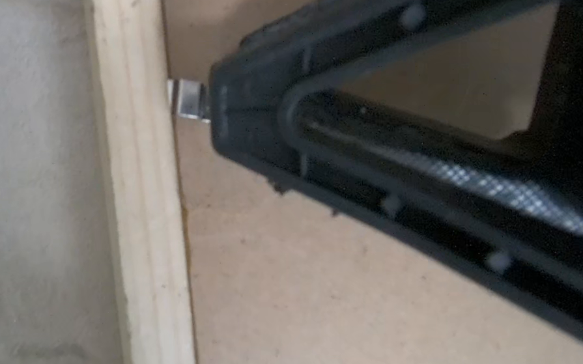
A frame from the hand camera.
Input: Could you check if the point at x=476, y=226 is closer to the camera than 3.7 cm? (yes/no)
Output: No.
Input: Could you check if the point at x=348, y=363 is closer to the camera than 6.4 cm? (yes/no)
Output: No.
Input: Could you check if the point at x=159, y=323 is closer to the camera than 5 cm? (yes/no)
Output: No.
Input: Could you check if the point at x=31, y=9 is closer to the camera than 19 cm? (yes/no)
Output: Yes.
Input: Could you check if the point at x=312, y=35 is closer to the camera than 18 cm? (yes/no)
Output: Yes.
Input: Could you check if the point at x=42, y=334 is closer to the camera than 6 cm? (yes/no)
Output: No.
